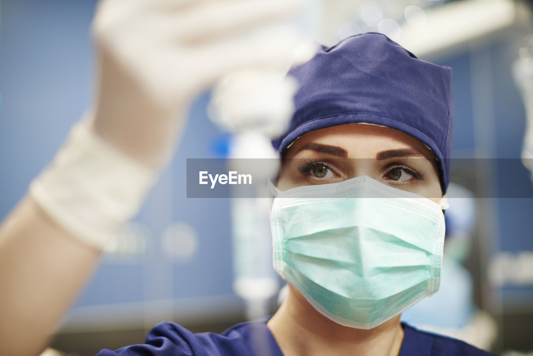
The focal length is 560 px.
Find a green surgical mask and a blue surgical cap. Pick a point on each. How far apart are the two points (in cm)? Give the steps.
Green surgical mask: at (359, 248), depth ≈ 45.1 cm
Blue surgical cap: at (375, 93), depth ≈ 46.2 cm
Difference across the image ≈ 12.8 cm
Depth difference = 46.2 − 45.1 = 1.1 cm
Total distance = √(difference across the image² + depth difference²) = √(12.8² + 1.1²) = 12.8 cm
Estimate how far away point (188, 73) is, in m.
0.322
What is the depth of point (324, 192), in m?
0.479
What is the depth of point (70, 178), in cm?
32.6
